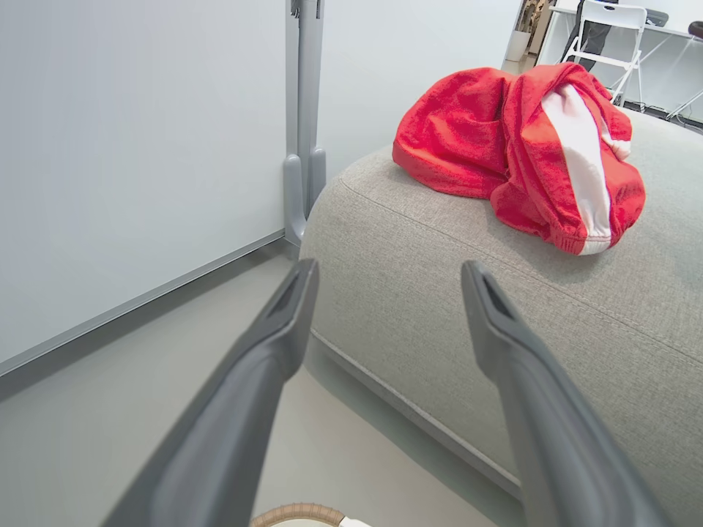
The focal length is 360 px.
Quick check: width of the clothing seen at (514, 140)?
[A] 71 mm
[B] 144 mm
B

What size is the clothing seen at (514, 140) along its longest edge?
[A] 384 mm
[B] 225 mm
B

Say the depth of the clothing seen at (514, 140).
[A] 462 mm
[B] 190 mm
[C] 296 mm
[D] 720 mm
C

